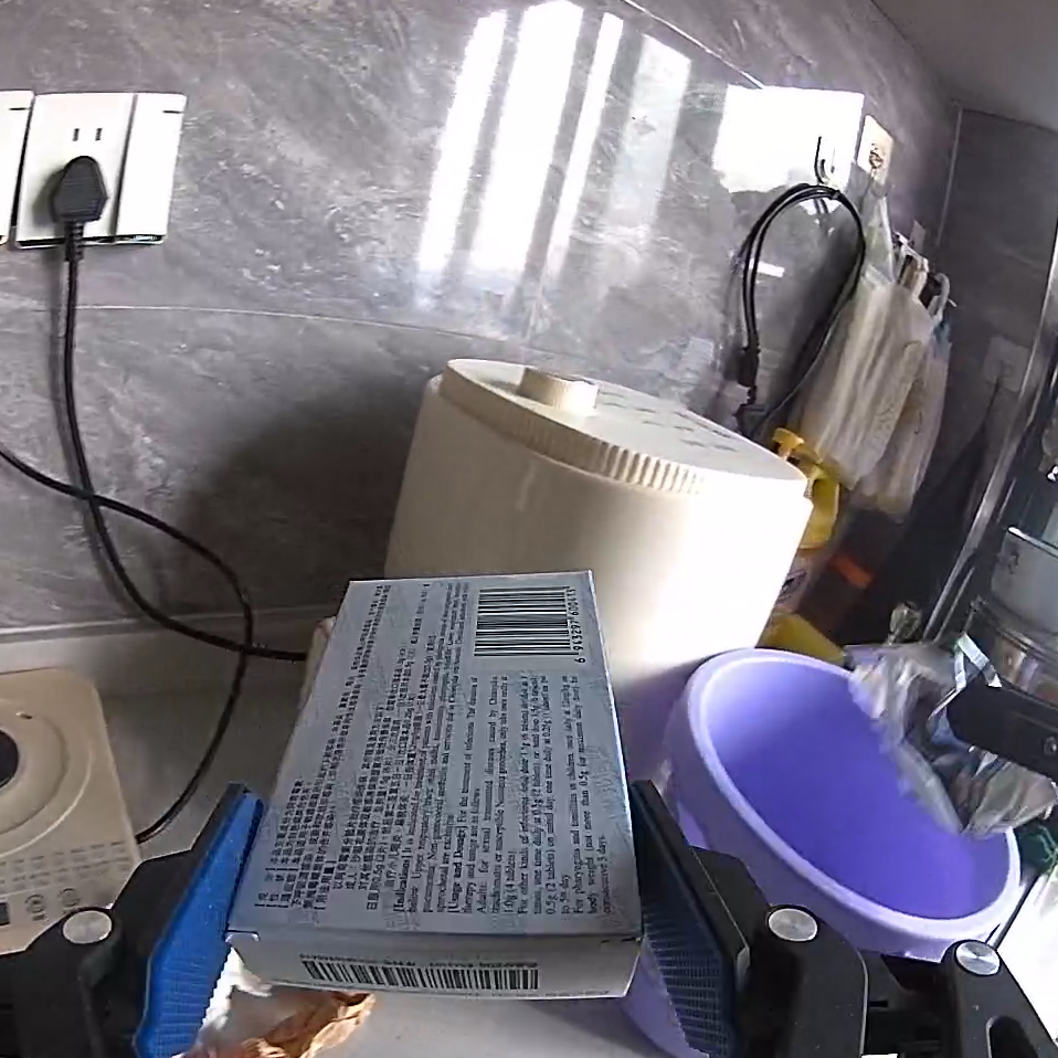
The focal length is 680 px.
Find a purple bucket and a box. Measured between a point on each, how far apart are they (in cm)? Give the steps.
Purple bucket: at (783, 779), depth ≈ 35.9 cm
Box: at (446, 833), depth ≈ 9.9 cm
Difference across the image ≈ 21.4 cm
Depth difference = 35.9 − 9.9 = 26.0 cm
Straight-line distance = √(difference across the image² + depth difference²) = √(21.4² + 26.0²) = 33.7 cm
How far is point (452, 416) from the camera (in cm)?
32.7
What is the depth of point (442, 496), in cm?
33.8
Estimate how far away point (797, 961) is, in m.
0.062
